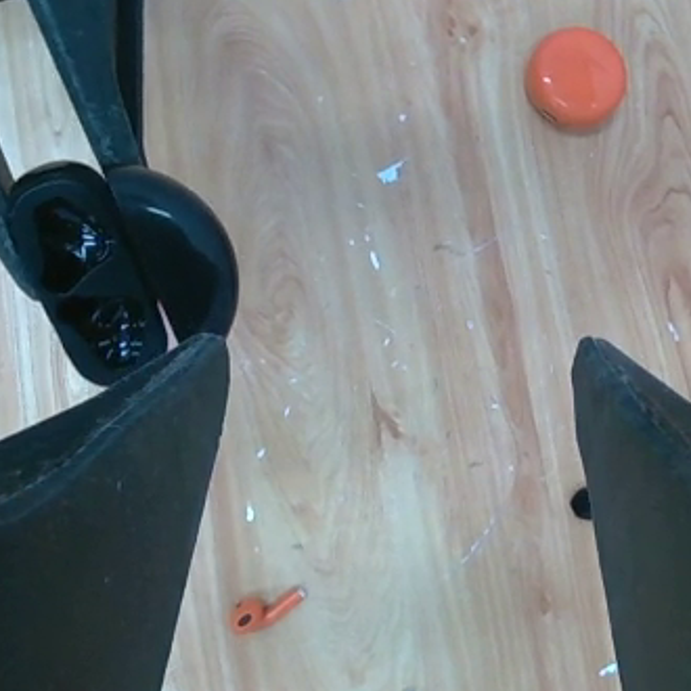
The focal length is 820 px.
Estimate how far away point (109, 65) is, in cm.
16.6
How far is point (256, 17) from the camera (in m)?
0.387
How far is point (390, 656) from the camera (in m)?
0.359
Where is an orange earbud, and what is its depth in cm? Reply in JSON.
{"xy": [252, 614], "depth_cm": 34.2}
